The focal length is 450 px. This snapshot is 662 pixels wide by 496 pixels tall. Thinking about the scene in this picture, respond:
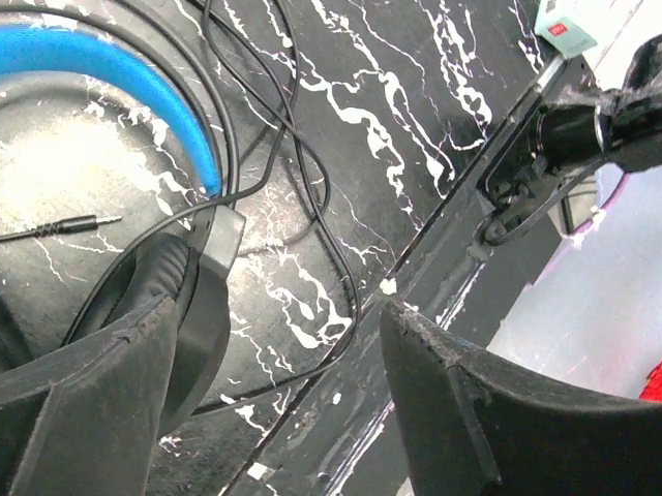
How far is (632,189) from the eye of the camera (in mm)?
532

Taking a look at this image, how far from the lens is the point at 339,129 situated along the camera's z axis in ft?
1.098

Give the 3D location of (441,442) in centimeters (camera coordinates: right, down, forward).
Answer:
(2.3, 4.1, 9.6)

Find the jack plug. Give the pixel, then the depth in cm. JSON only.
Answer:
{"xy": [84, 221], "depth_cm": 24.0}

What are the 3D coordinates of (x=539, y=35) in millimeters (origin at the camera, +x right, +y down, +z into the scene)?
(201, -206, 455)

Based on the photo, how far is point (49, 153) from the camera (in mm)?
235

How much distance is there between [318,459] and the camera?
0.323 metres

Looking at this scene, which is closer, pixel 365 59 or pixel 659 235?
pixel 365 59

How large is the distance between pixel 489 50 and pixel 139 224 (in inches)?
13.57

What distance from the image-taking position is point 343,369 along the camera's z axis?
33.6 cm

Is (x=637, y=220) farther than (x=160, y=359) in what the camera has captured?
Yes

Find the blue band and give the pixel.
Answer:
[60, 57]

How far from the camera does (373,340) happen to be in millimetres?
350

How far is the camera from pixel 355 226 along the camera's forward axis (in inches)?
13.43

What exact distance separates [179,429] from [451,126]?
1.043ft

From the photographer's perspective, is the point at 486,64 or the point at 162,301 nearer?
the point at 162,301

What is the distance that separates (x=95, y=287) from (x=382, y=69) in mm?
264

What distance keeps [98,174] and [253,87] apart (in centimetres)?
11.8

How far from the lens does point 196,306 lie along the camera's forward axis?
190mm
